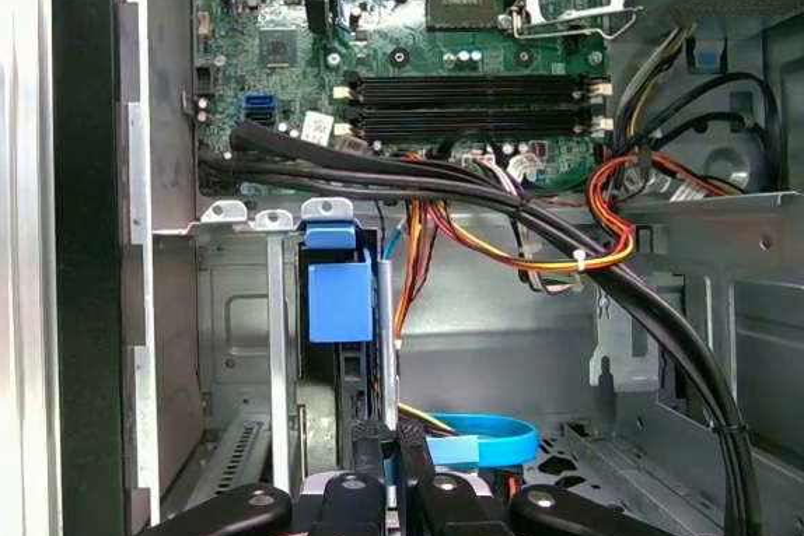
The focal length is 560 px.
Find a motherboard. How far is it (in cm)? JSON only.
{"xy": [353, 32], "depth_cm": 32.5}
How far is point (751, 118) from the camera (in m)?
0.34
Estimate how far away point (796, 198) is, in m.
0.20
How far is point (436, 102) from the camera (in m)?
0.32
